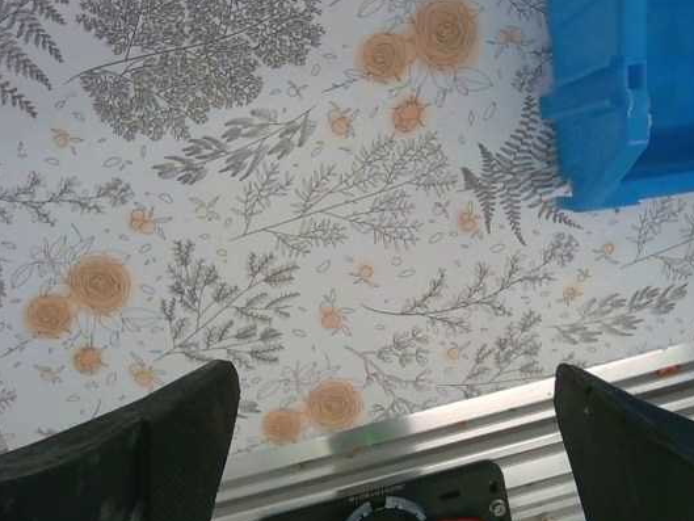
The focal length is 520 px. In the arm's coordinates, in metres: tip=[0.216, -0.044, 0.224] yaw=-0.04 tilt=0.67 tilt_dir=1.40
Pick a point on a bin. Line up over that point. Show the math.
Bin: pixel (684, 91)
Going straight down, the gripper lands at: (364, 272)
Offset right in the image ≈ 0.222 m
Offset up in the image ≈ 0.123 m
Image right, in the arm's axes = (cos(yaw), sin(yaw)) = (cos(-0.04), sin(-0.04)) = (0.999, -0.040)
Image up, in the arm's axes = (-sin(yaw), cos(yaw)) = (0.040, 0.999)
Move = offset right · image right + offset up · image up = 0.222 · (0.999, -0.040) + 0.123 · (0.040, 0.999) = (0.227, 0.114) m
Goal = tip + move = (0.216, -0.044) + (0.227, 0.114) = (0.443, 0.070) m
Length of the move = √(0.227² + 0.114²) = 0.254 m
Lined up before the move (within 0.02 m)? 0.254 ≥ 0.02, so no
